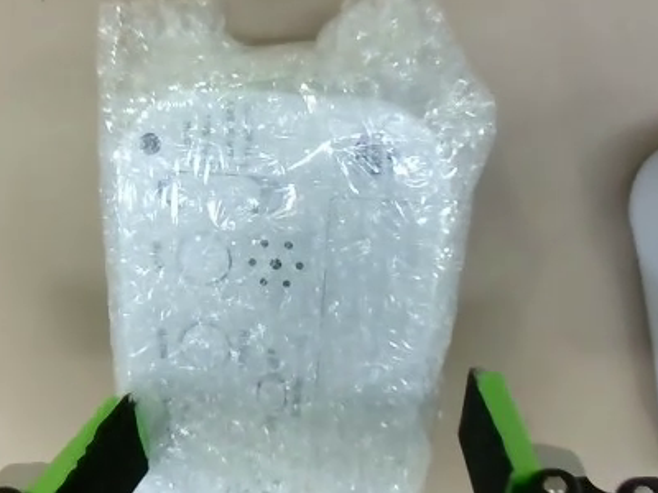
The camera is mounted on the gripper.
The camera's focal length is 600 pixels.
The actual distance between point 38,490 and point 73,370 is close to 11.0cm.
The distance from the camera to point 25,237 is 17.8cm.
Comparing point 565,398 with point 38,490, the nearer to the camera is point 38,490.
From where the picture was taken, point 568,383 is about 19.0cm away.
Between point 25,237 and point 568,383, the distance is 18.8cm.
Seen from the camera, point 407,64 lies at a depth of 11.7cm.
